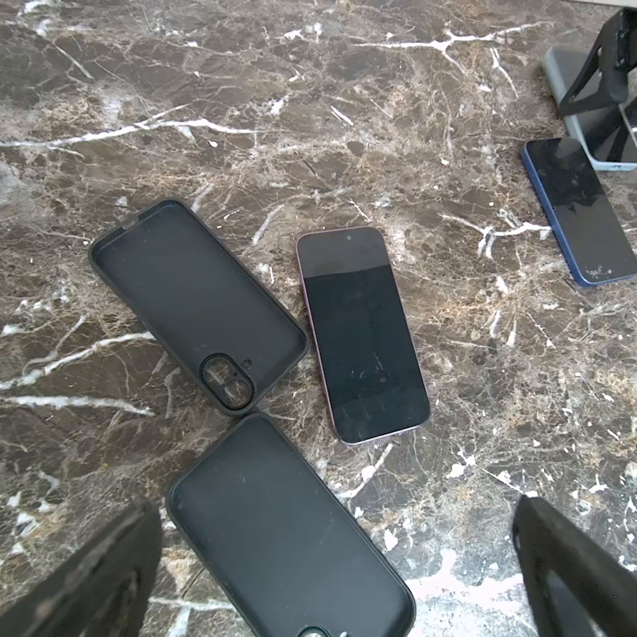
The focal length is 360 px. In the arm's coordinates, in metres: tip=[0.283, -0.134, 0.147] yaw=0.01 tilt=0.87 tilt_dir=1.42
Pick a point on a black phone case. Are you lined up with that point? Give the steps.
Black phone case: pixel (288, 553)
Spot straight below the gripper: (293, 496)
Gap right in the picture ≈ -0.001 m
Gap up in the picture ≈ -0.029 m
Picture right, in the arm's axes = (cos(yaw), sin(yaw)) = (cos(0.01), sin(0.01)) = (1.000, 0.010)
Picture up, in the arm's axes = (-sin(yaw), cos(yaw)) = (-0.010, 1.000)
Move = gap right * picture right + gap up * picture up = -0.001 * (1.000, 0.010) + (-0.029) * (-0.010, 1.000) = (-0.001, -0.029) m
New position = tip + move = (0.283, -0.134) + (-0.001, -0.029) = (0.282, -0.163) m
Length of the move = sqrt((-0.001)^2 + (-0.029)^2) = 0.029 m
Lined up (within 0.02 m)? 0.029 >= 0.02, so no
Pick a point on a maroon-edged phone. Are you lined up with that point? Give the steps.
Maroon-edged phone: pixel (377, 396)
Spot straight below the gripper: (293, 496)
Gap right in the picture ≈ 0.055 m
Gap up in the picture ≈ 0.057 m
Picture right, in the arm's axes = (cos(yaw), sin(yaw)) = (cos(0.01), sin(0.01)) = (1.000, 0.010)
Picture up, in the arm's axes = (-sin(yaw), cos(yaw)) = (-0.010, 1.000)
Move = gap right * picture right + gap up * picture up = 0.055 * (1.000, 0.010) + 0.057 * (-0.010, 1.000) = (0.054, 0.058) m
New position = tip + move = (0.283, -0.134) + (0.054, 0.058) = (0.337, -0.076) m
Length of the move = sqrt(0.054^2 + 0.058^2) = 0.079 m
Lined up (within 0.02 m)? 0.079 >= 0.02, so no
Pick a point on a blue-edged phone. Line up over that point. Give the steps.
Blue-edged phone: pixel (589, 233)
Spot straight below the gripper: (293, 496)
Gap right in the picture ≈ 0.265 m
Gap up in the picture ≈ 0.202 m
Picture right, in the arm's axes = (cos(yaw), sin(yaw)) = (cos(0.01), sin(0.01)) = (1.000, 0.010)
Picture up, in the arm's axes = (-sin(yaw), cos(yaw)) = (-0.010, 1.000)
Move = gap right * picture right + gap up * picture up = 0.265 * (1.000, 0.010) + 0.202 * (-0.010, 1.000) = (0.263, 0.205) m
New position = tip + move = (0.283, -0.134) + (0.263, 0.205) = (0.546, 0.071) m
Length of the move = sqrt(0.263^2 + 0.205^2) = 0.333 m
Lined up to begin with (within 0.02 m)? 0.333 >= 0.02, so no
